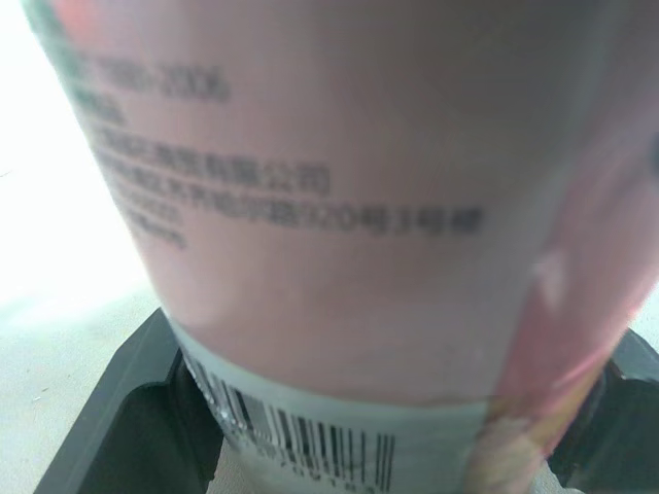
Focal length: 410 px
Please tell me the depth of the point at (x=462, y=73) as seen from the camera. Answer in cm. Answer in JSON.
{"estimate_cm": 3.4}

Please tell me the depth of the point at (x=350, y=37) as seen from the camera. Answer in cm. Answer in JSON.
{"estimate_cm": 3.2}

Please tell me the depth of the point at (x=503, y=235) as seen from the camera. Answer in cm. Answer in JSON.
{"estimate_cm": 4.1}

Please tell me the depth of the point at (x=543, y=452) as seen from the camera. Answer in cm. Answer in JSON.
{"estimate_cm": 6.3}

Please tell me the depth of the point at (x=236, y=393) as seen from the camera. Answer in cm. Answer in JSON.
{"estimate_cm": 5.6}

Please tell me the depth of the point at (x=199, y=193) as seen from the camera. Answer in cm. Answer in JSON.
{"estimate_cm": 4.4}

